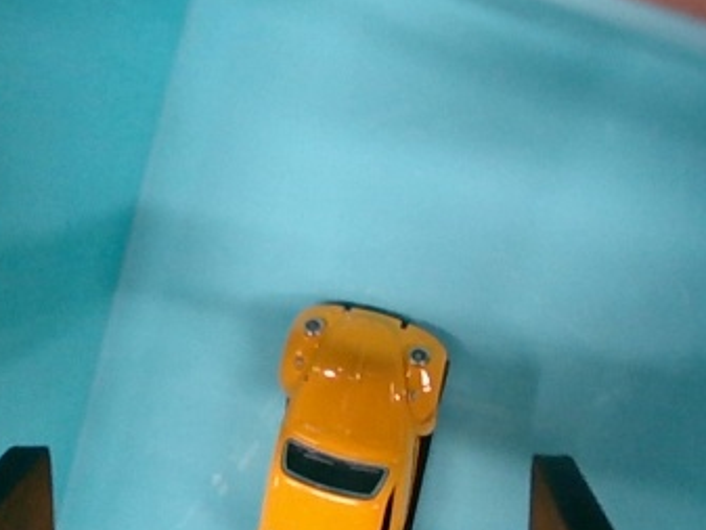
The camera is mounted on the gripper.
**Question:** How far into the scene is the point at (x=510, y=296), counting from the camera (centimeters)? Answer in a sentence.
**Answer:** Measured from the camera, the point at (x=510, y=296) is 23.4 cm away.

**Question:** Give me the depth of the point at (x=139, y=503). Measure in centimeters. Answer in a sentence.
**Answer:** Along the camera's viewing axis, the point at (x=139, y=503) is 29.0 cm out.

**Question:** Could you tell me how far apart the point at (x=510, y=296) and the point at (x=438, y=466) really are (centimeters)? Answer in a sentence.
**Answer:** The distance from the point at (x=510, y=296) to the point at (x=438, y=466) is 6.1 cm.

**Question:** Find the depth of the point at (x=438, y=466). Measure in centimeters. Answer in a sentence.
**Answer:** Along the camera's viewing axis, the point at (x=438, y=466) is 25.7 cm out.

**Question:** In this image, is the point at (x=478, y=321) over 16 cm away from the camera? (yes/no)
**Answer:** yes

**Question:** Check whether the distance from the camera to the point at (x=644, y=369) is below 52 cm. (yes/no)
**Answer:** yes

